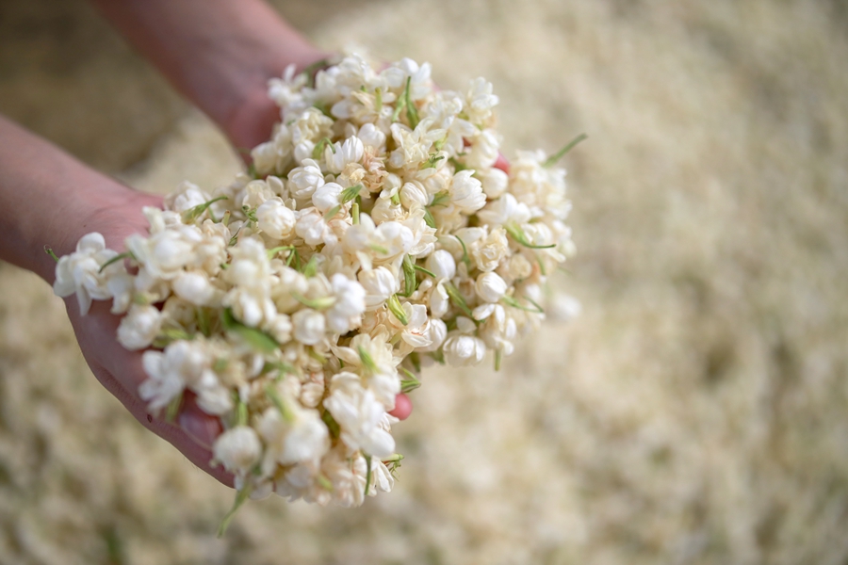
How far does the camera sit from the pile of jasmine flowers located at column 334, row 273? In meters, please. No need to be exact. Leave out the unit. 0.31
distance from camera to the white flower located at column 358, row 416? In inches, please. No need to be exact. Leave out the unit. 11
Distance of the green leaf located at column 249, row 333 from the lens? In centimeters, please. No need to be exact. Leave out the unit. 28
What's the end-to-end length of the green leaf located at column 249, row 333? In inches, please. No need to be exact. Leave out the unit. 1
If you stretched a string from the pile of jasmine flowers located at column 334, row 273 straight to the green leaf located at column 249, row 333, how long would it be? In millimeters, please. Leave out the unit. 45
